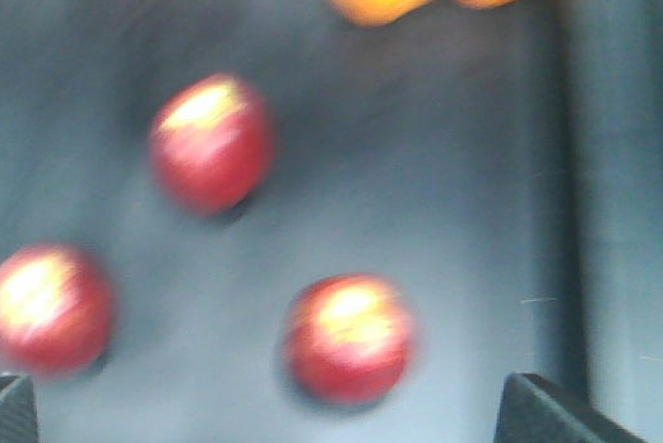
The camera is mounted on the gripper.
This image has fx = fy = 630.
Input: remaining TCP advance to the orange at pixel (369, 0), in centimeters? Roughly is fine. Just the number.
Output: 38
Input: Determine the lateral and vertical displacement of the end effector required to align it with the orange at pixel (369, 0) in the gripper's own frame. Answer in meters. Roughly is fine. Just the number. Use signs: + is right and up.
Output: (0.07, 0.08)
